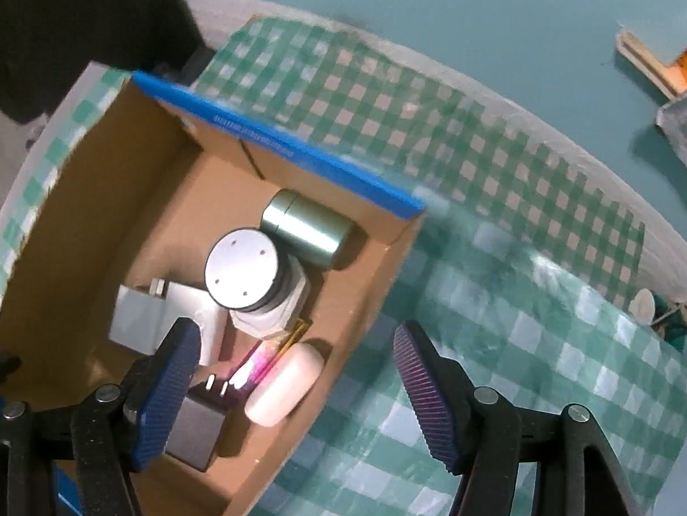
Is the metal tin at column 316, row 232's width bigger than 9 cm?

No.

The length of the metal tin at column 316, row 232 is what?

around 6.3 cm

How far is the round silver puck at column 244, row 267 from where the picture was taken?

Around 23.8 cm.

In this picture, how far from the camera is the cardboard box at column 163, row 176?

I'd say 31.9 cm.

